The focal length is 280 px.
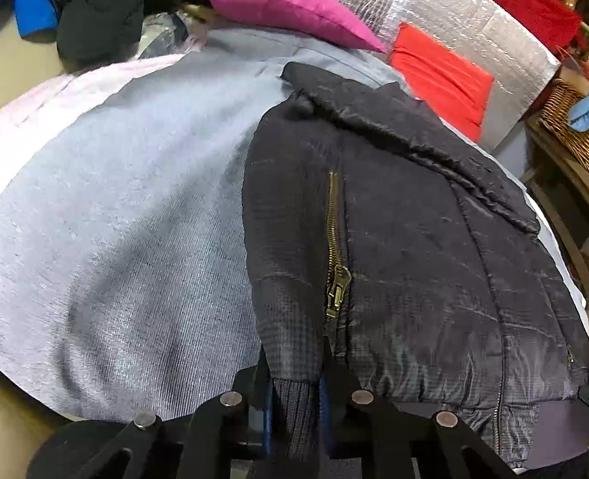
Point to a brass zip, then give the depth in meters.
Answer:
[335,251], 0.171 meters

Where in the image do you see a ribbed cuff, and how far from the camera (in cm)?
(292, 415), 8.0 cm

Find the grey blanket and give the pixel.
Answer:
(110,243)

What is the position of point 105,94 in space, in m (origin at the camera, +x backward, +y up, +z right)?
(-0.274, 0.205, -0.249)

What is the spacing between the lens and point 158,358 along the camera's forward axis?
0.397 ft

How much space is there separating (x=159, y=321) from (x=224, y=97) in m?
0.271

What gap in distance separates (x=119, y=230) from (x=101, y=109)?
0.210 m

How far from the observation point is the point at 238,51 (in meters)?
0.456

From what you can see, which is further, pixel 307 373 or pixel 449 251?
pixel 449 251

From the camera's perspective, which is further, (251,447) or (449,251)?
(449,251)

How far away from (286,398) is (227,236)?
0.390 ft

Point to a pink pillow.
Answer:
[287,5]

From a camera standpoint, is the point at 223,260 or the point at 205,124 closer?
the point at 223,260

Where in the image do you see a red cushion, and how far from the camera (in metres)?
(441, 75), 0.708 metres

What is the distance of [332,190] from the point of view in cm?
21.6

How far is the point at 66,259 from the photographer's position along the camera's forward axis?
5.23 inches

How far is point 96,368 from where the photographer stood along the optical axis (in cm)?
10.6

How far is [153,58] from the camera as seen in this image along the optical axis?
37.9 centimetres

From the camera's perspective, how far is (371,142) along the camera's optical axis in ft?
1.019

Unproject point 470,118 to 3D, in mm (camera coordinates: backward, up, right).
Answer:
(-725, 418, 572)

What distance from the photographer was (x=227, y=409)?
0.068 metres

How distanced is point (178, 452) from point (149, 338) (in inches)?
3.25

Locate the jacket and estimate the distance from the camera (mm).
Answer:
(406, 251), 192 mm
